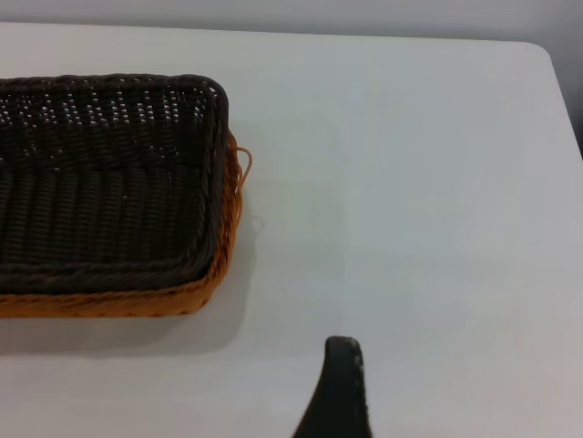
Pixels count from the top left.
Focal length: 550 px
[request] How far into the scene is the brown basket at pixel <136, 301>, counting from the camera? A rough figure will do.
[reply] Estimated at 0.41 metres.
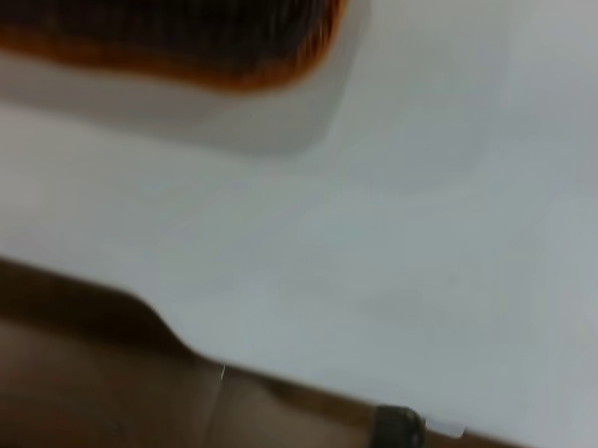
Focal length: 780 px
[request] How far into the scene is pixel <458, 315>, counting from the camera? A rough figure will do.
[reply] Estimated at 0.43 metres.
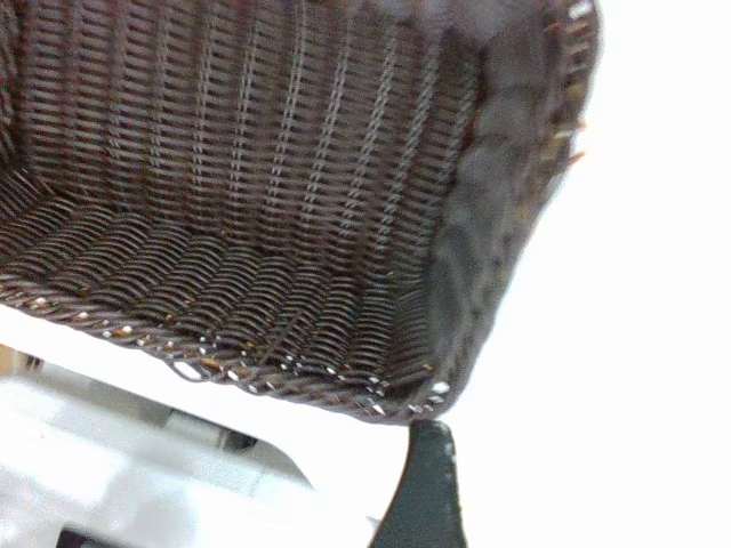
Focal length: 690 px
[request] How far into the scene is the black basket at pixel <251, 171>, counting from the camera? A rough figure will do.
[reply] Estimated at 0.40 metres.
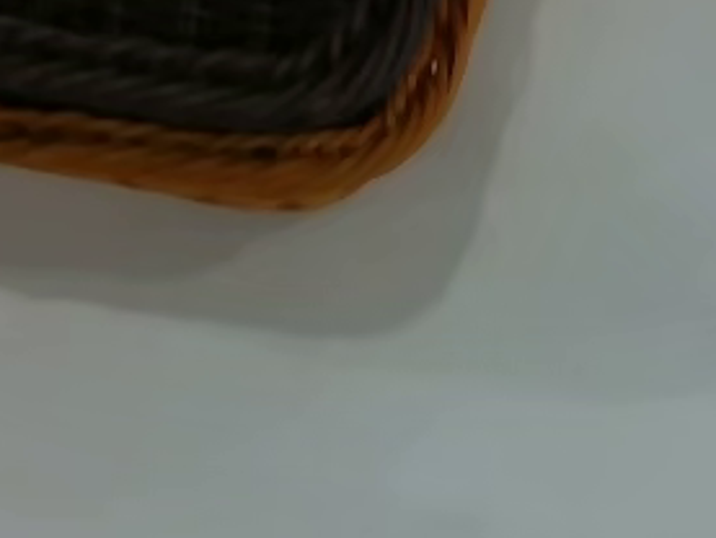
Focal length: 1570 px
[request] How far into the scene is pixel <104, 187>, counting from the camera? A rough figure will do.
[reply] Estimated at 0.46 metres.
